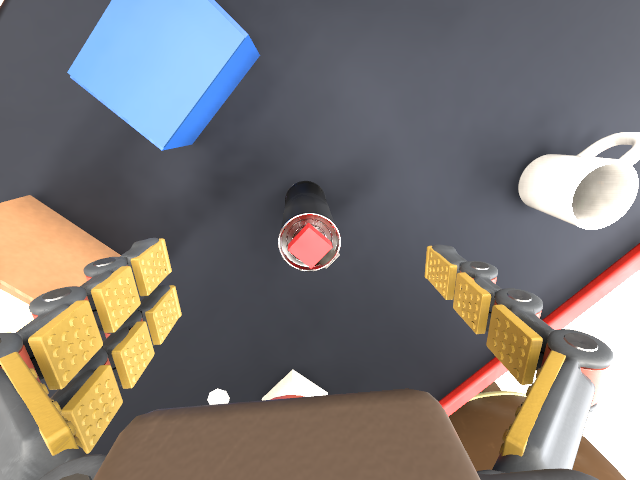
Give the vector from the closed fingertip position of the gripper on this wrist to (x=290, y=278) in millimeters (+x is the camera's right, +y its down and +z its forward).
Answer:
(-23, 27, 182)

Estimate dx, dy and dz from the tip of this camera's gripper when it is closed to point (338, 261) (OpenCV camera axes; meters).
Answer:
(0.030, 0.008, 0.179)

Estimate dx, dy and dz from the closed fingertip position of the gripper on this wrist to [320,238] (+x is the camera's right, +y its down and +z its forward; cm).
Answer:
(1.0, -1.6, 3.0)

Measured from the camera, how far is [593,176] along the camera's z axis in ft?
0.975

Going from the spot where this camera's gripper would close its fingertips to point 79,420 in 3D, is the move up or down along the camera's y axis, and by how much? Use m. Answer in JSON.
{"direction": "down", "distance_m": 0.039}

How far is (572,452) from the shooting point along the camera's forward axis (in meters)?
0.069

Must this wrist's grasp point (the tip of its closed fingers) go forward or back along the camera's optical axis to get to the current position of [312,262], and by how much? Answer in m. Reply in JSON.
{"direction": "forward", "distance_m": 0.036}

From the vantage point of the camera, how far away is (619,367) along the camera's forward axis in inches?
66.69

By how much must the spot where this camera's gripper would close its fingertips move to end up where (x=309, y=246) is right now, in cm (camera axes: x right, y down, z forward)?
(0.3, -1.1, 3.2)

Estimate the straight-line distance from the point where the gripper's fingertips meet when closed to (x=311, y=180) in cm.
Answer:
16.4

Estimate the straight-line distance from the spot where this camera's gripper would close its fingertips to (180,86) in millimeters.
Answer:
153

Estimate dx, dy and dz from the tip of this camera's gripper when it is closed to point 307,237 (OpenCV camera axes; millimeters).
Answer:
(2, -17, 30)

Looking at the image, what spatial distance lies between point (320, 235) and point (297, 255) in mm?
19

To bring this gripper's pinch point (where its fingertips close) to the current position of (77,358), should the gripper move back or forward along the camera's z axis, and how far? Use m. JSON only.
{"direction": "back", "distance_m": 0.073}

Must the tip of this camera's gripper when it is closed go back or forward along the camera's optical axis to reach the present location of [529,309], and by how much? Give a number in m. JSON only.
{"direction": "back", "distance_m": 0.059}

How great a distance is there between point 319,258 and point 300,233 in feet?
0.066

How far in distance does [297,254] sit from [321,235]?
0.77 inches

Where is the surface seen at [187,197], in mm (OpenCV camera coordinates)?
(-131, -42, 312)

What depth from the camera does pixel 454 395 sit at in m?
0.413

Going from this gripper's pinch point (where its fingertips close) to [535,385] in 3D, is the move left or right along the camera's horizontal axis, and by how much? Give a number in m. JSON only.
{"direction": "right", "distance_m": 0.063}
